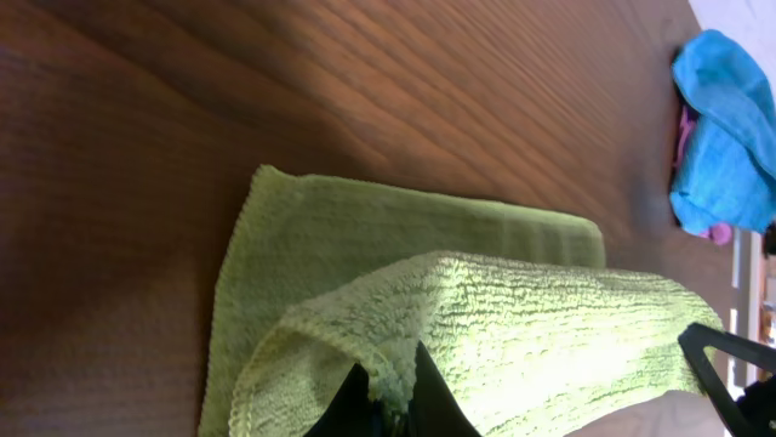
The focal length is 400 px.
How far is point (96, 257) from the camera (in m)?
0.110
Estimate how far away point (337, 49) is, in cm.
16.1
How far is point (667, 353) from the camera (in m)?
0.240
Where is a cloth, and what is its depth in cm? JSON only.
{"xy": [723, 188], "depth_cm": 49.5}
